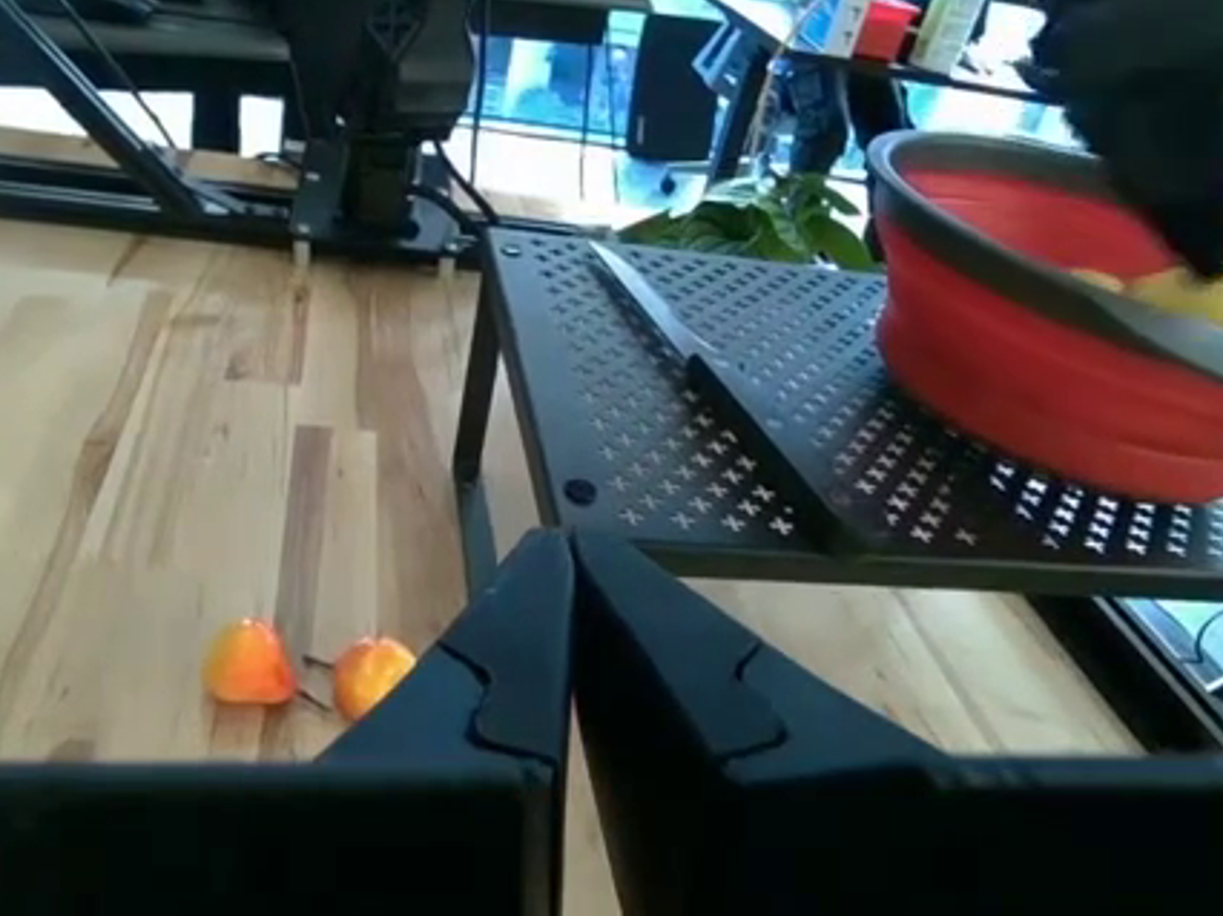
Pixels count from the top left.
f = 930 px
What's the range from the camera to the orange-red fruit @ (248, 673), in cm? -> 34.5 centimetres
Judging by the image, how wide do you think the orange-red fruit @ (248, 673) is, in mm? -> 28 millimetres
